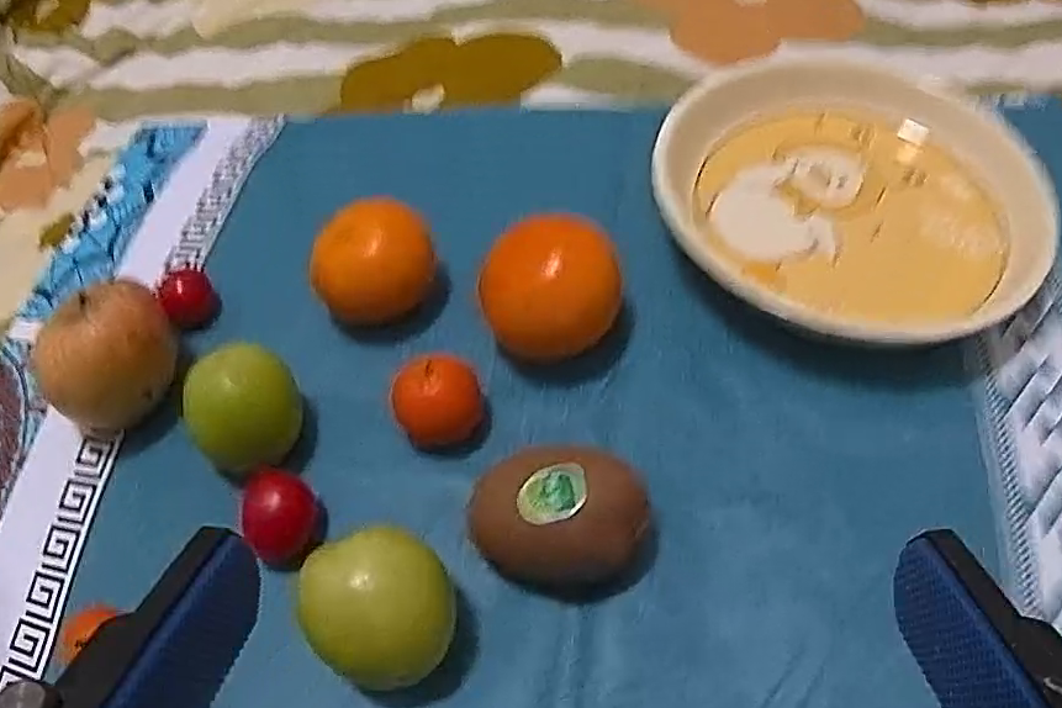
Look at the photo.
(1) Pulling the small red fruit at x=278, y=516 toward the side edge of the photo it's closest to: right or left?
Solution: left
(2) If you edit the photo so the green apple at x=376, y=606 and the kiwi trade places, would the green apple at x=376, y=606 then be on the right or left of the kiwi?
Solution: right
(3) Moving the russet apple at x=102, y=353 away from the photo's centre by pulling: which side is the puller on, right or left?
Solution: left
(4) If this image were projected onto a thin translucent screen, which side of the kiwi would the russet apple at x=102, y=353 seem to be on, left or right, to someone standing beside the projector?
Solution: left
